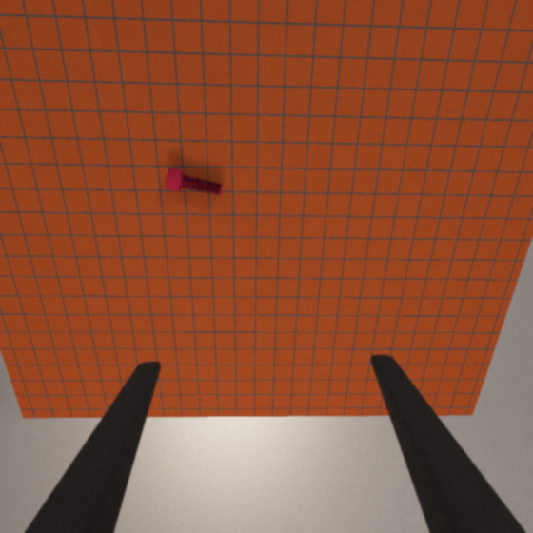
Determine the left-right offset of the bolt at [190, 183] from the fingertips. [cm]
4.9 cm left
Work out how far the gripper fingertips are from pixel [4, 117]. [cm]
~24.9 cm
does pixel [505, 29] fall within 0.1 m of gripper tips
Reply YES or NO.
NO
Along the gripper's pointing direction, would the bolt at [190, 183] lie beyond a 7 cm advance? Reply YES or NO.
YES
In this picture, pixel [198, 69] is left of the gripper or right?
left
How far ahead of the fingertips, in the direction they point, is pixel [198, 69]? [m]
~0.172 m
